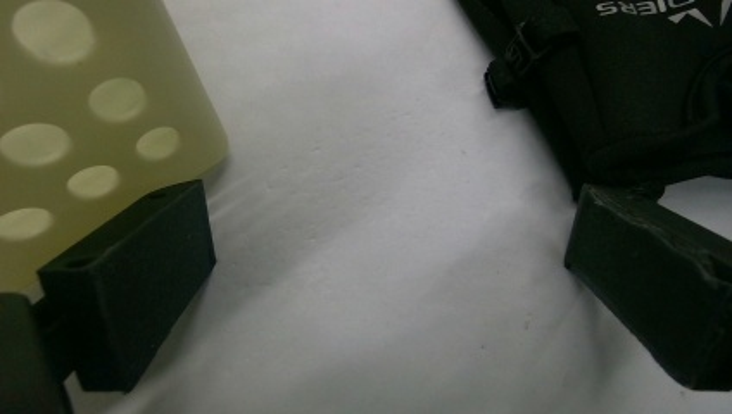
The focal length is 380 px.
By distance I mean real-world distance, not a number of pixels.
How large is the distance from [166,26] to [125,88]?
0.01m

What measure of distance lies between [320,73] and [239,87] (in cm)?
2.6

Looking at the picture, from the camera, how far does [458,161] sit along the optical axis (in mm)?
110

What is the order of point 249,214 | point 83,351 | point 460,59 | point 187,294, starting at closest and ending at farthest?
point 83,351
point 187,294
point 249,214
point 460,59

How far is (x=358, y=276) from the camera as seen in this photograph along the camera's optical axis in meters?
0.10

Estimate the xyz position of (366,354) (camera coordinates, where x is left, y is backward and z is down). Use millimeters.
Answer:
(0, -88, 34)

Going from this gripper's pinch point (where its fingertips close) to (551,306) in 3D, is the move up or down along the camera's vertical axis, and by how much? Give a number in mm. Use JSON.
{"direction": "down", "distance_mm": 23}

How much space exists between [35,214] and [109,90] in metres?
0.03

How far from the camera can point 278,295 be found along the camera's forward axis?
92mm

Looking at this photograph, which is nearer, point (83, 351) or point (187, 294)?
point (83, 351)

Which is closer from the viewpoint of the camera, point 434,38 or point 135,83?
point 135,83

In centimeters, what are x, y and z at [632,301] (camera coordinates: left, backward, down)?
(-4.9, -6.8, 1.7)

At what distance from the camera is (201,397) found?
0.08m

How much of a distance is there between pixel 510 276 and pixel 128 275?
8.4cm

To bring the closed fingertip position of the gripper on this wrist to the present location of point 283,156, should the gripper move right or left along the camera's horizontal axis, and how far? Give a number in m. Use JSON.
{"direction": "left", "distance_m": 0.034}

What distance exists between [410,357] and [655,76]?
0.274ft

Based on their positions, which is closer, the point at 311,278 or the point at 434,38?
the point at 311,278

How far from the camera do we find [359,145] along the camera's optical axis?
4.36 inches

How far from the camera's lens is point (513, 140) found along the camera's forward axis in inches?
4.46

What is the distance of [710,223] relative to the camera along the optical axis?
0.10 meters

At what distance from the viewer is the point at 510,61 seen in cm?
10.2

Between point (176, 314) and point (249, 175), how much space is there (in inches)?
1.75

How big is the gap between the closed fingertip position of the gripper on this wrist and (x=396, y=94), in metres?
0.04

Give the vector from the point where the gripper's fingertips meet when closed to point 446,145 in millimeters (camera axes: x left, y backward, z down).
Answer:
(-14, 0, -20)

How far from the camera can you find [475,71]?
124 mm

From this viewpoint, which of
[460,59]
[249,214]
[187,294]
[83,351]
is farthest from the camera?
[460,59]

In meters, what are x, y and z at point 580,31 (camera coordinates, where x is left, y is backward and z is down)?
(-0.051, -0.088, -0.042)
